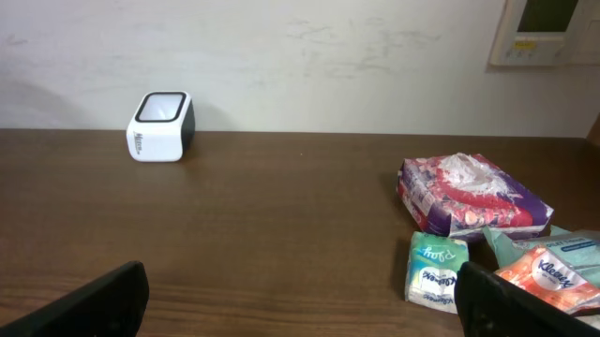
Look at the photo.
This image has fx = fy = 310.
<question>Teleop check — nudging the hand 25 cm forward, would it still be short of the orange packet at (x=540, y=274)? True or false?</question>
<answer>False</answer>
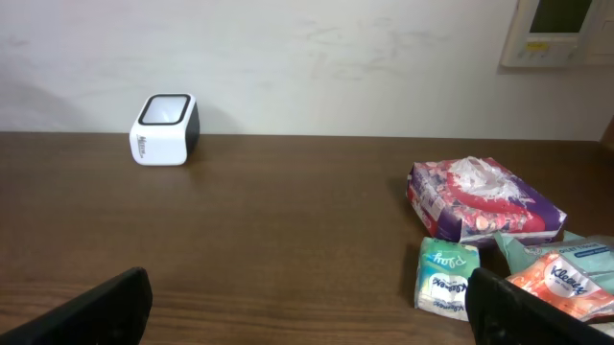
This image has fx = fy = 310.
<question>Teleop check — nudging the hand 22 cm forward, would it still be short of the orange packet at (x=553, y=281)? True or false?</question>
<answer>False</answer>
